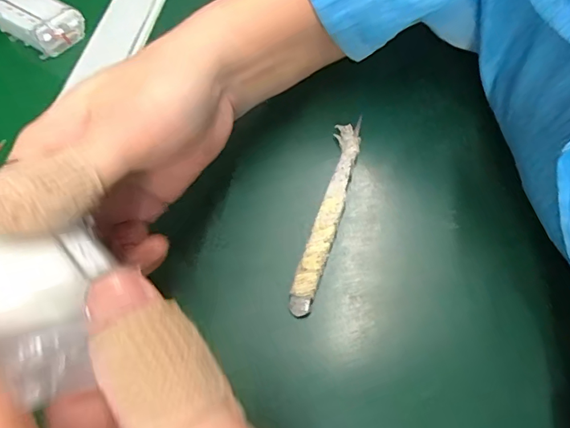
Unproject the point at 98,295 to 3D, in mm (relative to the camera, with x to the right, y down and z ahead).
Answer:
(-43, 19, 103)

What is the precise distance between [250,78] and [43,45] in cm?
19.1

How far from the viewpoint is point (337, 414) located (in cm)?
32.3

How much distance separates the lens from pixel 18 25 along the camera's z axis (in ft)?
1.051

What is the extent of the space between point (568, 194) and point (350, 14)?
0.139 metres

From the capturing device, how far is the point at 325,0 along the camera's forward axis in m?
0.232

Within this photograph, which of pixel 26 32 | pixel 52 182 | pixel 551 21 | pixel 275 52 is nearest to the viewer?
pixel 52 182

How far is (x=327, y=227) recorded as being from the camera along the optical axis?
235mm

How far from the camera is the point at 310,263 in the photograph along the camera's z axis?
22.5 cm

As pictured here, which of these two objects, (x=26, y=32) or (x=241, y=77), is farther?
(x=26, y=32)

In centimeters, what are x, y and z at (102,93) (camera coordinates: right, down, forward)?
(-6.5, -4.3, 16.3)

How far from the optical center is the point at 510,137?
0.227 metres

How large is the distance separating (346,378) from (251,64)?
0.239 m

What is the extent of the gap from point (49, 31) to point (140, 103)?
0.212m

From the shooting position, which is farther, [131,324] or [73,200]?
[73,200]

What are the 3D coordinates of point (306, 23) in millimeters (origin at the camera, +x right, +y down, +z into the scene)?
(11, -99, 231)

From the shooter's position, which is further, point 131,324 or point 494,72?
point 494,72

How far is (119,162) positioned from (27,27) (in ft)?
0.739

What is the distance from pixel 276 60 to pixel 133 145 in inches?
4.06

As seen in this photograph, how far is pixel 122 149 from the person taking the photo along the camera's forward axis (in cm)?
15.6

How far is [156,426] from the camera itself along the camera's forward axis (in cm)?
9.2

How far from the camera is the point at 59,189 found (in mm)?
139

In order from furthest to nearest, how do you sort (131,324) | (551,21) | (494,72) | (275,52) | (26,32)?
(26,32)
(494,72)
(275,52)
(551,21)
(131,324)
